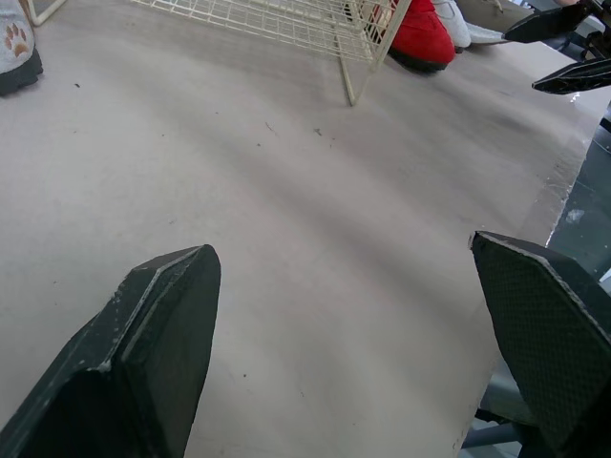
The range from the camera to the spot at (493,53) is 0.490 m.
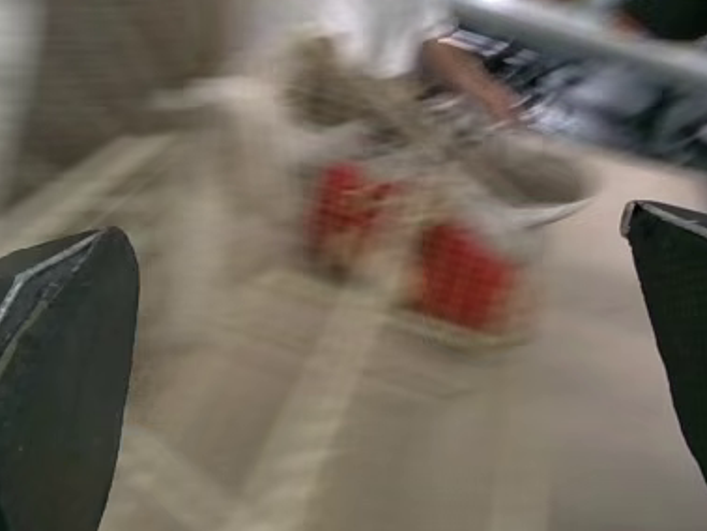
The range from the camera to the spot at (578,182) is 0.556 m.
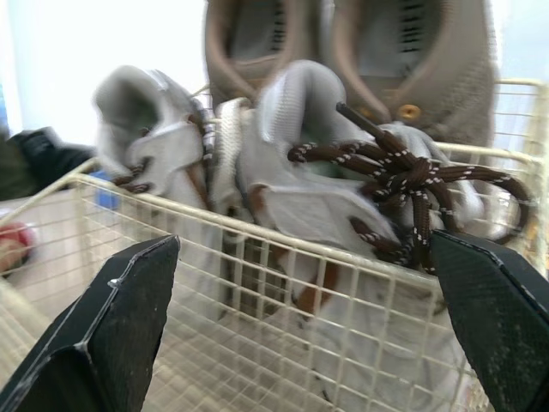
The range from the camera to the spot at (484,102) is 0.157 m.
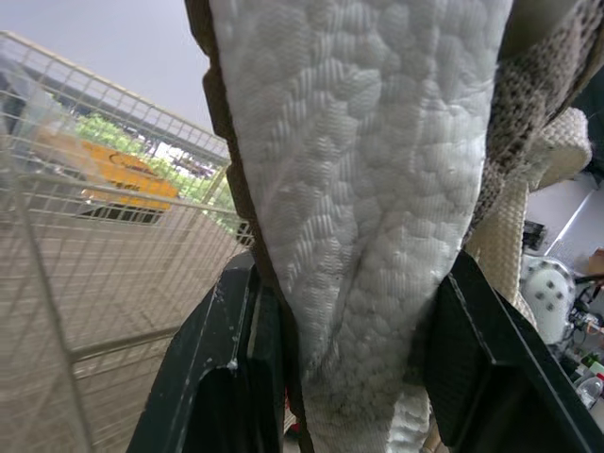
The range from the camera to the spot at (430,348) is 0.070 m.
